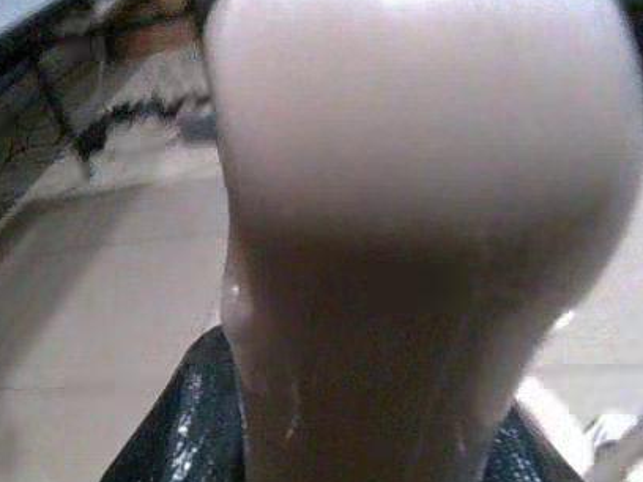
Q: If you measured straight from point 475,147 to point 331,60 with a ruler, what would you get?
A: That's roughly 1.3cm.
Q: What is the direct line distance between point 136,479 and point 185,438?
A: That's roughly 0.6cm.
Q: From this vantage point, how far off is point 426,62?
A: Estimated at 5.1cm.
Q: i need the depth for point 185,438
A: Its depth is about 6.0cm.
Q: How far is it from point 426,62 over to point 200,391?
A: About 3.8cm, straight-line.
